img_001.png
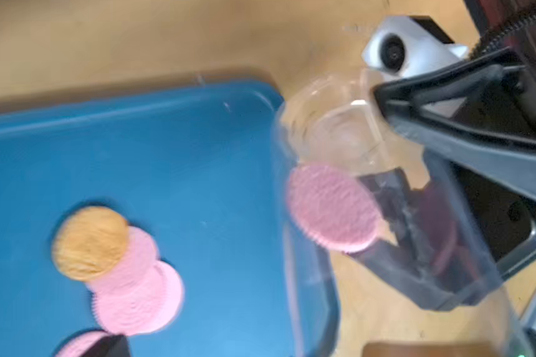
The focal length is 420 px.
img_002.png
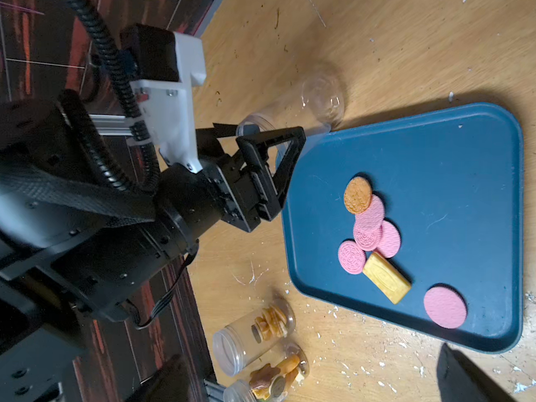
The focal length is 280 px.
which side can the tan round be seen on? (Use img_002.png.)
Right
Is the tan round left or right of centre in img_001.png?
Left
